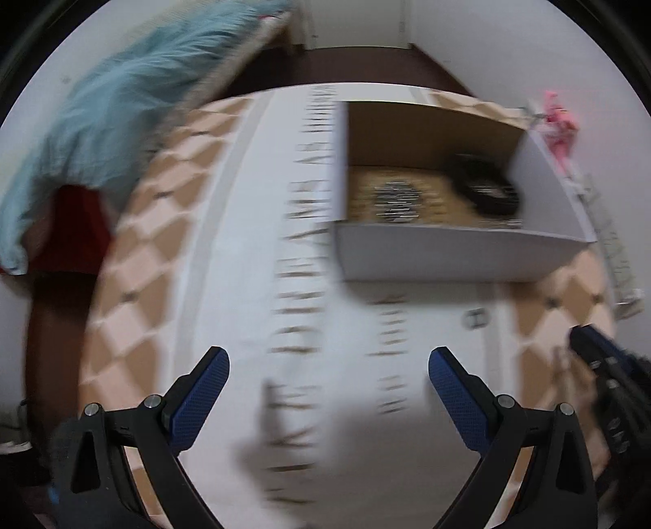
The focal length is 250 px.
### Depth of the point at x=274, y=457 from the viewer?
5.1 inches

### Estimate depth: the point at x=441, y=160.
7.7 inches

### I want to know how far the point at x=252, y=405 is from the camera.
5.7 inches

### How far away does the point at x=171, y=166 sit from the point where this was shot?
10.0 inches

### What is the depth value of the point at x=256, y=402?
5.7 inches

